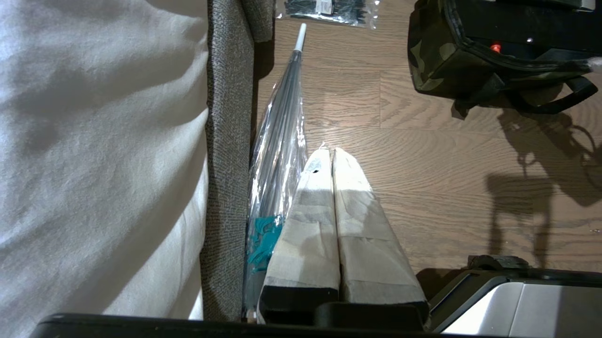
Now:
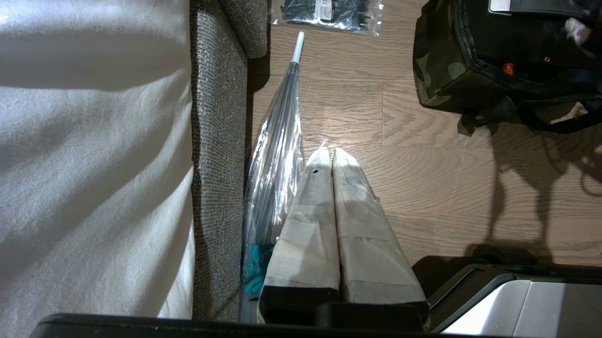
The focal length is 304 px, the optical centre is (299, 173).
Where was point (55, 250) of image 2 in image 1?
[105, 108]
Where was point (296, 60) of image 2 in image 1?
[299, 49]
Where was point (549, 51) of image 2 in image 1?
[532, 32]
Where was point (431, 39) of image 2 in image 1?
[423, 27]
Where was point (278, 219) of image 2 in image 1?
[283, 193]
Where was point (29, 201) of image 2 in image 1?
[92, 53]
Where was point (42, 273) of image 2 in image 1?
[95, 121]
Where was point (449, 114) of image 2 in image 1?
[443, 99]
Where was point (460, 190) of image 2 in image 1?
[456, 170]
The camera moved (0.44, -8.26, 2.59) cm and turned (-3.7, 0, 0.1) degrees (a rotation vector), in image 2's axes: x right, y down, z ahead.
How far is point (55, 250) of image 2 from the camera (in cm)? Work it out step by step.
In image 1: (105, 108)
Lens distortion: small
Corrected for the turn = (105, 108) rotated by (3.7, 0, -0.1) degrees = (102, 88)
Parallax in y = 88 − 250 = -162 px
Pixels from centre = 88 − 173 = -85 px
Depth = (focal length × move down − pixels from centre × move ahead) ÷ parallax = (304 × (-8.26) − (-85) × 2.59) ÷ (-162) = (-2511.04 − (-220.15)) ÷ (-162) = -2290.89 ÷ (-162) = 14.1 cm
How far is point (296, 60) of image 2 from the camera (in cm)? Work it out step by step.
In image 1: (299, 49)
Lens distortion: small
Corrected for the turn = (299, 49) rotated by (3.7, 0, -0.1) degrees = (299, 25)
Parallax in y = 25 − 60 = -35 px
Pixels from centre = 25 − 173 = -148 px
Depth = (focal length × move down − pixels from centre × move ahead) ÷ parallax = (304 × (-8.26) − (-148) × 2.59) ÷ (-35) = (-2511.04 − (-383.32)) ÷ (-35) = -2127.72 ÷ (-35) = 60.8 cm
